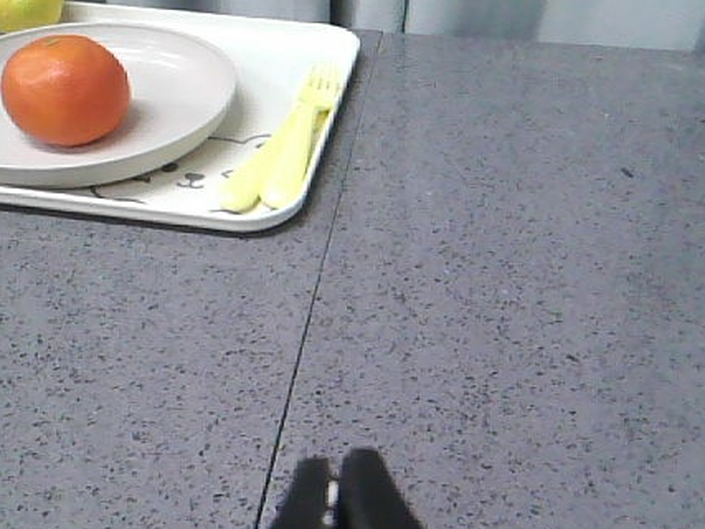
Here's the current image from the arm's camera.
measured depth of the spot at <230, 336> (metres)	0.377
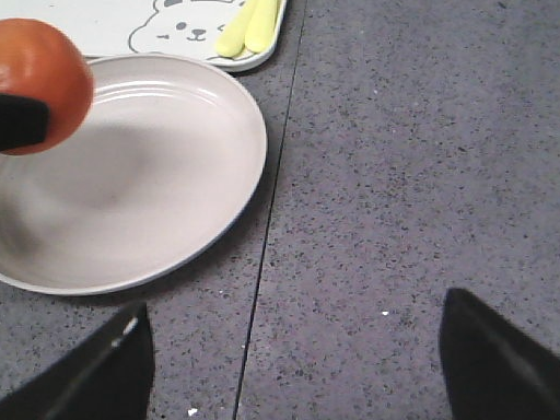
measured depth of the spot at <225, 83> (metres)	0.385
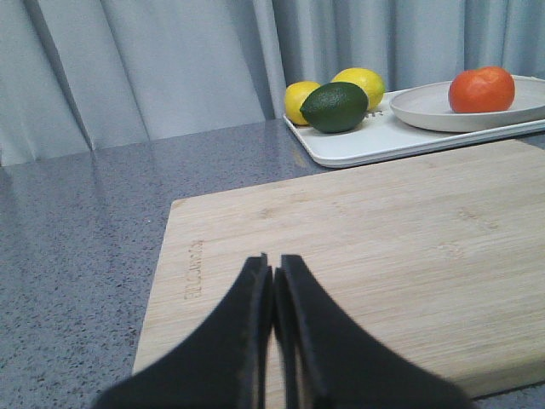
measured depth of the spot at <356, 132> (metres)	0.539
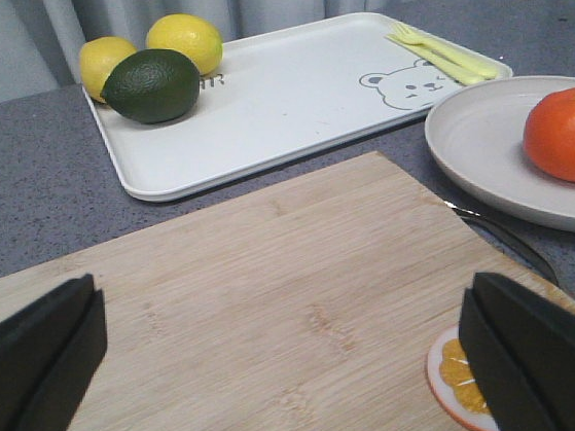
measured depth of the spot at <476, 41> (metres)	0.584
